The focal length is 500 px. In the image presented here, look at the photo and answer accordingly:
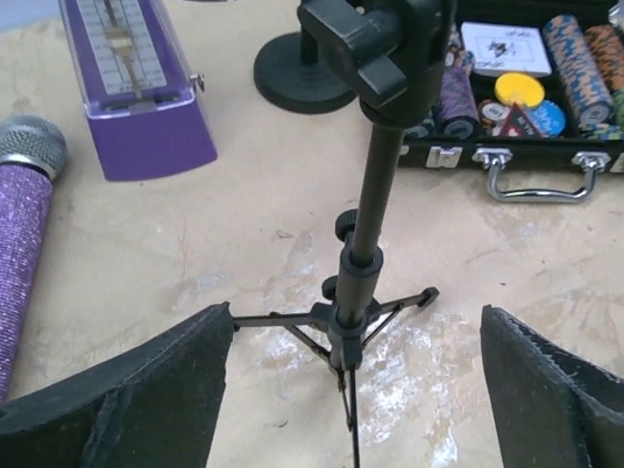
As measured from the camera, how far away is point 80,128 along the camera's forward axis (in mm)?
474

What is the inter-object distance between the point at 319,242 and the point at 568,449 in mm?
339

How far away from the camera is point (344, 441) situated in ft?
1.09

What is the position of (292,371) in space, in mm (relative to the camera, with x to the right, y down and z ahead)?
(-12, 97, 357)

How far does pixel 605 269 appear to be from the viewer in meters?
0.40

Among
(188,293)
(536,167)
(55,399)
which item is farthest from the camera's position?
(536,167)

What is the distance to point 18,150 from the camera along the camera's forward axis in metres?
0.40

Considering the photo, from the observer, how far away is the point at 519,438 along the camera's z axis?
0.10m

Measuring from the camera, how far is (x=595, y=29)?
51.5 cm

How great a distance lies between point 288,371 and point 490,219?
0.714ft

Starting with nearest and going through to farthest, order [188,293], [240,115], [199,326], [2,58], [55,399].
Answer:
[55,399] < [199,326] < [188,293] < [240,115] < [2,58]

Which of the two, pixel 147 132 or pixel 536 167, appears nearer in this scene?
pixel 147 132

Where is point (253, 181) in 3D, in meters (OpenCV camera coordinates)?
(-0.049, -0.046, 0.446)

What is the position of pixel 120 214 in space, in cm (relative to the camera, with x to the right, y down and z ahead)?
(-15.2, -1.5, 42.6)

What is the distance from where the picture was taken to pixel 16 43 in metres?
0.53

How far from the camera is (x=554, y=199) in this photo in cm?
43.2

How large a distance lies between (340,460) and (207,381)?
231 mm

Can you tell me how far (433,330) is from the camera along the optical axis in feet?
1.22

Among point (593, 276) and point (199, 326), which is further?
point (593, 276)

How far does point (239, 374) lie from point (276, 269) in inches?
3.35

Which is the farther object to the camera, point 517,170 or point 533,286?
point 517,170

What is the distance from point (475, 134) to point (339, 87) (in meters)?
0.14

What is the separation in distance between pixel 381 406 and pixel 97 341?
0.20 meters
